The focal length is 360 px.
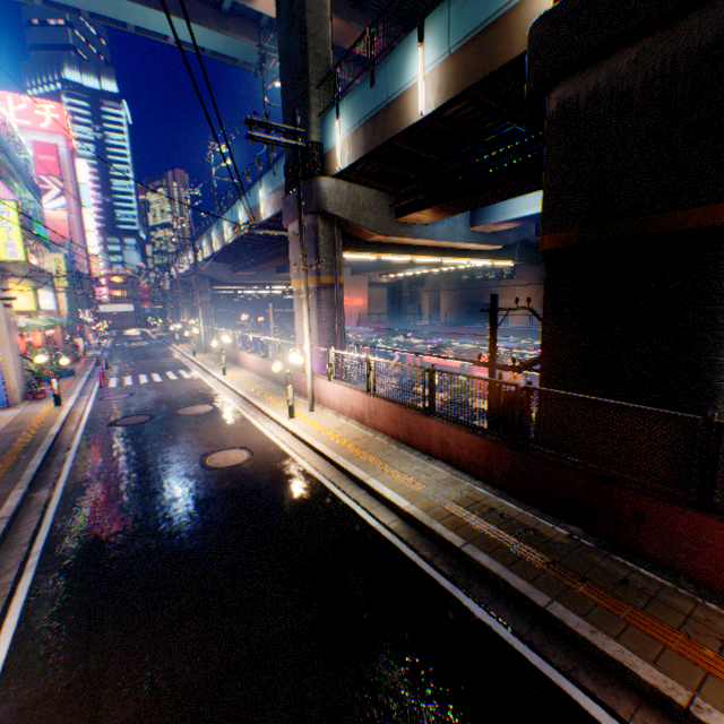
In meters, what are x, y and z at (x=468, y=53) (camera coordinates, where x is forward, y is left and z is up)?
(9.43, -2.78, 8.03)

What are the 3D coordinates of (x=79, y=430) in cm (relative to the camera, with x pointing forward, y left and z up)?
(1251, 975, -236)

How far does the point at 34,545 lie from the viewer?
6359 millimetres

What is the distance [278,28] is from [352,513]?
21468 mm

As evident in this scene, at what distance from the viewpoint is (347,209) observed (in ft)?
54.0

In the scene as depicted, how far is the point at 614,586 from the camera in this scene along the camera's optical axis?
189 inches

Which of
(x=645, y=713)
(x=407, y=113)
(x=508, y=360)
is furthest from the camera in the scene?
(x=508, y=360)

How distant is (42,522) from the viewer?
7.08 m

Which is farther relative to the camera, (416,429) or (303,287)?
(303,287)

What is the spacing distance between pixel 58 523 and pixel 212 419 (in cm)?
638

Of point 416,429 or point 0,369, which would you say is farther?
point 0,369

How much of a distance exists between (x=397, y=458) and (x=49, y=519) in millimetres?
7316

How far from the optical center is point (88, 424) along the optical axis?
1311cm

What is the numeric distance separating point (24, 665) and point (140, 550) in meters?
1.99

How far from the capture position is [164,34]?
25.6 meters

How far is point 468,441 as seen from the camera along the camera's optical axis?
782cm

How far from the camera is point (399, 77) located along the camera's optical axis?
1160 centimetres

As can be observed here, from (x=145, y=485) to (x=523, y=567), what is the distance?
802cm

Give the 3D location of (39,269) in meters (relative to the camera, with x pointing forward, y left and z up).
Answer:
(22.33, 19.92, 5.69)

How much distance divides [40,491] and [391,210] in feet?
54.5

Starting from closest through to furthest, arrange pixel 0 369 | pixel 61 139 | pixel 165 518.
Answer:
pixel 165 518
pixel 0 369
pixel 61 139

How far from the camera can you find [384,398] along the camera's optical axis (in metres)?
10.3

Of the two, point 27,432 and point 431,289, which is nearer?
point 27,432
